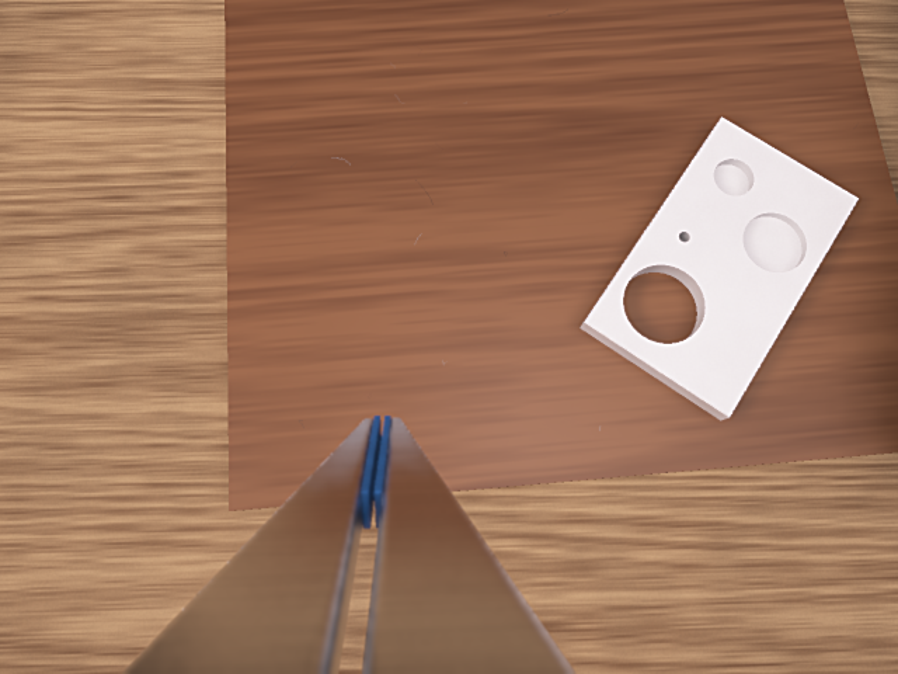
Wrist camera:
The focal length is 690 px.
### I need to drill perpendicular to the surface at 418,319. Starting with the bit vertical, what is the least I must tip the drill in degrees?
Around 0 deg

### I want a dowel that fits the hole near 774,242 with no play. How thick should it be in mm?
Around 28mm

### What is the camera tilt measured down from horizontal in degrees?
Around 76 deg

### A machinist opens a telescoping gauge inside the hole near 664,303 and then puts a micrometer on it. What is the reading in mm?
Around 35mm

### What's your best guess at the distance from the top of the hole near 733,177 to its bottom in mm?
Around 5mm

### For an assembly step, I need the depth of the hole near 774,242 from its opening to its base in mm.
Around 4mm

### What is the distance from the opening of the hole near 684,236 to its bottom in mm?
Around 7mm

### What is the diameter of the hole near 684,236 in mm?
Around 5mm

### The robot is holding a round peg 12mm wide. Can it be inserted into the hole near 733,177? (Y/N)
Y

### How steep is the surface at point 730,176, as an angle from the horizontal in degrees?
Around 0 deg

